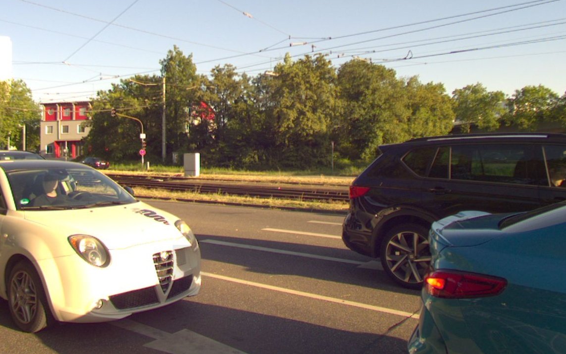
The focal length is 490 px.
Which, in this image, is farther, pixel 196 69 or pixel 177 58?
pixel 196 69

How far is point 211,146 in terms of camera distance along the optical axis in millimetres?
59377

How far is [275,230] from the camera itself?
10.0 metres

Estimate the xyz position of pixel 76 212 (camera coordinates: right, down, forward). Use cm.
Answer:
(-189, 32, 436)

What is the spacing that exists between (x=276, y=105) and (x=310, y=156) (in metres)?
6.25

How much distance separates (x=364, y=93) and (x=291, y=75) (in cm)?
711

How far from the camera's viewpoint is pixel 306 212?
44.4 feet

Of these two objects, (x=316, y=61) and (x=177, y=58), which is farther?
(x=177, y=58)

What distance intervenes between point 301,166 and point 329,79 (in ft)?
30.1

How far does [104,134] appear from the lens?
238ft

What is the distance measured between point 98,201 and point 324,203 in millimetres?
11946

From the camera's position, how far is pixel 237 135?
5223 centimetres

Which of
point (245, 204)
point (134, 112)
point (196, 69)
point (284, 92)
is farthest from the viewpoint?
point (196, 69)

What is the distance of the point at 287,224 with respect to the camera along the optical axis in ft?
36.5

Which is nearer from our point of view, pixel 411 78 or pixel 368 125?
pixel 368 125

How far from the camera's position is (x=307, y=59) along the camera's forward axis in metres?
48.9

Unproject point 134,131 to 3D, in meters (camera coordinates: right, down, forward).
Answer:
(-18.70, -5.60, 60.77)

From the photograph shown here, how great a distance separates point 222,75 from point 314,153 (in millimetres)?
14419

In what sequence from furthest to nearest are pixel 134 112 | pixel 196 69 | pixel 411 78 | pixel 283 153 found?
pixel 411 78 → pixel 196 69 → pixel 134 112 → pixel 283 153

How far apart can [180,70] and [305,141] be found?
19.7 m

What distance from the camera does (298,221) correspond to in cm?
1164

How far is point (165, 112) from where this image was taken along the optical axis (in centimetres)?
5968

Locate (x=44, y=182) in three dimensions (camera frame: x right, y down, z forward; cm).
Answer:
(-290, 8, 575)
